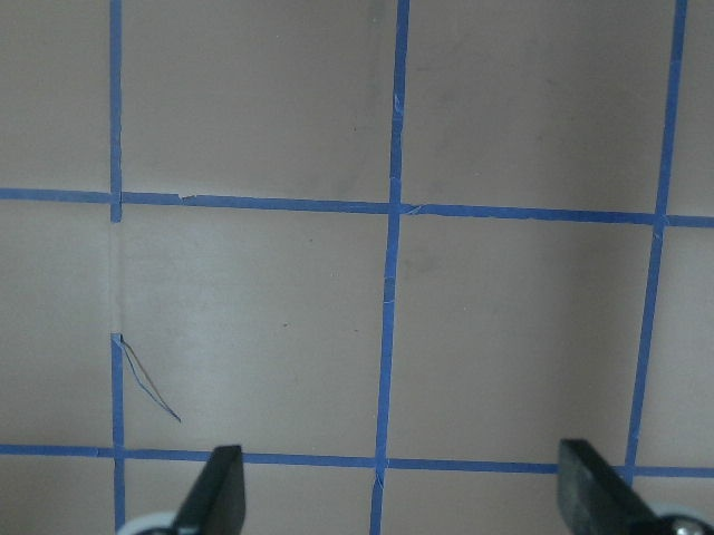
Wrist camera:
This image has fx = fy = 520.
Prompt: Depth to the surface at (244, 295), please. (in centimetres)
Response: The camera is 47.0 centimetres from the surface at (244, 295).

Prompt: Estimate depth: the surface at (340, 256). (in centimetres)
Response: Roughly 46.6 centimetres from the viewpoint.

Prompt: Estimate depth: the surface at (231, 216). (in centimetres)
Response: Roughly 46.0 centimetres.

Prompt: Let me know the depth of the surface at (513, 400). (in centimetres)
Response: It's about 48.4 centimetres away.

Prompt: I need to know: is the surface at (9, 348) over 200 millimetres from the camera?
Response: yes

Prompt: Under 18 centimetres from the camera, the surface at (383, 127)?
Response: no

